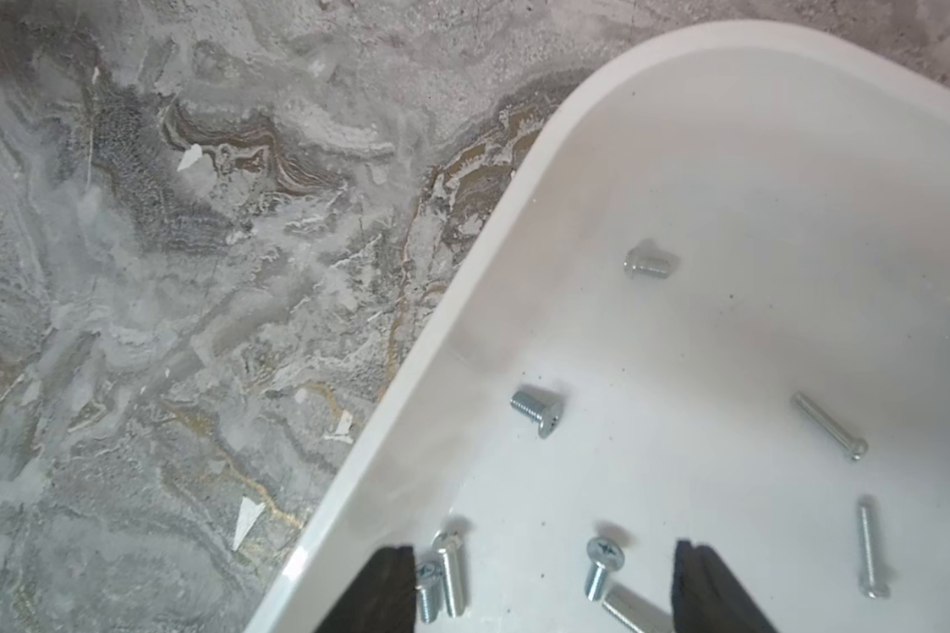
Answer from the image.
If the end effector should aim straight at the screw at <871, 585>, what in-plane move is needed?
Pointing the fingers straight at the screw at <871, 585> calls for a shift of 9.3 cm to the right and 6.7 cm down.
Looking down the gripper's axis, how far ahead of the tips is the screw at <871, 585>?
The fingertips would draw level with the screw at <871, 585> after a forward move of 4.6 cm.
